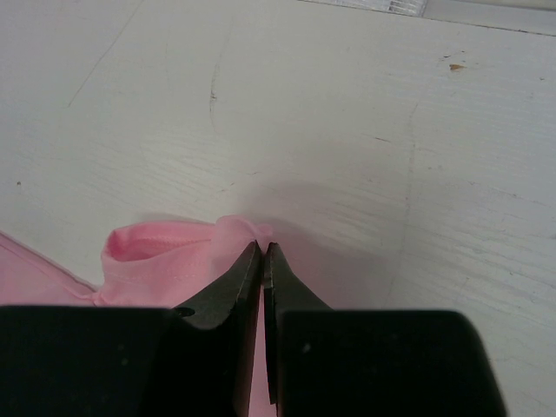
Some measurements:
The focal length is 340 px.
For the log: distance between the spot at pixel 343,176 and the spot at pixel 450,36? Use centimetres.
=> 8.5 cm
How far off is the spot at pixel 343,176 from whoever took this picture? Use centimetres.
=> 17.7 cm
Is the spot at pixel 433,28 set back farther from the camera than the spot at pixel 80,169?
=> no
